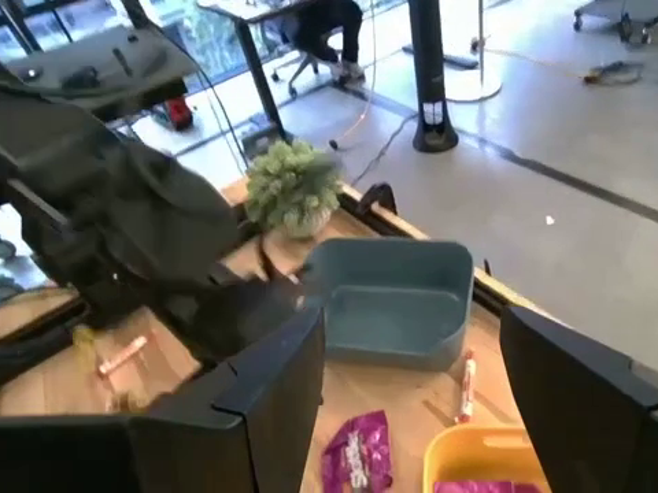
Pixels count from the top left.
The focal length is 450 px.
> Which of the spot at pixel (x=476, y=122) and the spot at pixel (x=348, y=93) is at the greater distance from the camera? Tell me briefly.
Looks like the spot at pixel (x=348, y=93).
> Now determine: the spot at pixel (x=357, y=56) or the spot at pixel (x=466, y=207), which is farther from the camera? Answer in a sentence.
The spot at pixel (x=357, y=56) is further.
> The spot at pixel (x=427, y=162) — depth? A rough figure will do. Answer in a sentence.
It's about 8 feet away.
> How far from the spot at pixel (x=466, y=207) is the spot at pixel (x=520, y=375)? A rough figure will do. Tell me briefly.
Roughly 7 feet in a straight line.
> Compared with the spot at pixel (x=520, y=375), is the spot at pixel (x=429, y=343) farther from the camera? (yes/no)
Yes.
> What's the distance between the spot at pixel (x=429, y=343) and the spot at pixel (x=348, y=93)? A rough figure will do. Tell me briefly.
Roughly 9 feet in a straight line.
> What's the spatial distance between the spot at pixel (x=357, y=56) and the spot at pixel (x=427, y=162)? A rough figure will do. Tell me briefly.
Looks like 4 feet.
